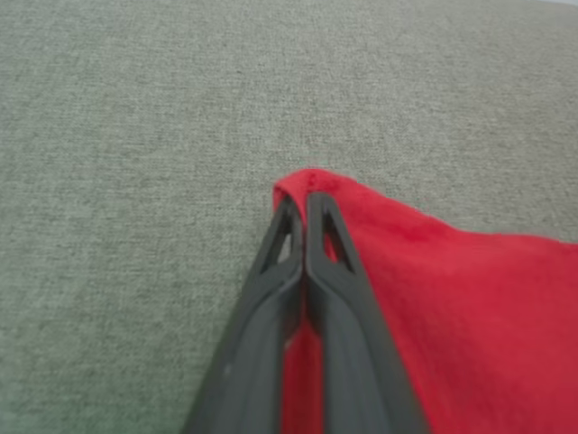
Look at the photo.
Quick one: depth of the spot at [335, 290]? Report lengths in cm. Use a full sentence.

Looking through the camera, the spot at [335, 290] is about 7.4 cm away.

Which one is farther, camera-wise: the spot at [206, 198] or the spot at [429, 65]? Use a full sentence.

As for the spot at [206, 198] and the spot at [429, 65], the farther away is the spot at [429, 65].

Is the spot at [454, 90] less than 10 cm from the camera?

No.

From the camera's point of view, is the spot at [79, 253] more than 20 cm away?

No.

